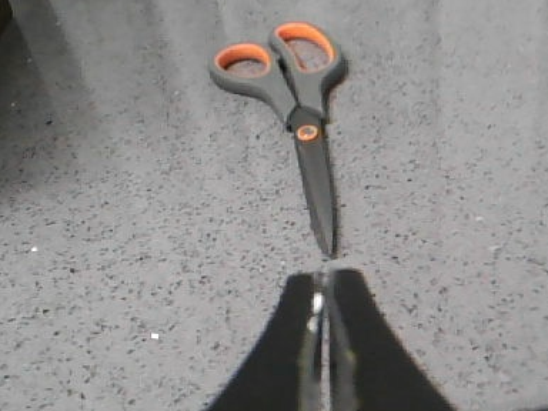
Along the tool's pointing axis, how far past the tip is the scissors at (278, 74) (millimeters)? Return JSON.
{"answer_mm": 289}
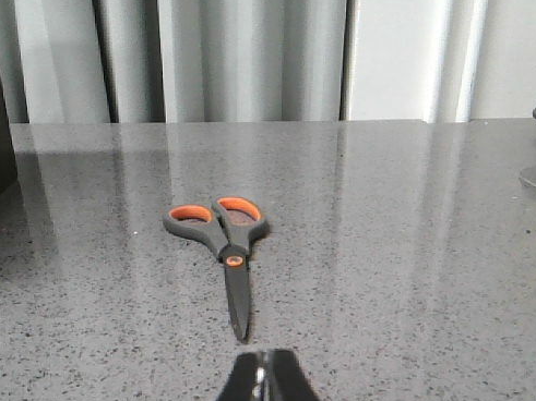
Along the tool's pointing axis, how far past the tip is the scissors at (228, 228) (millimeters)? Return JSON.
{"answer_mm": 275}
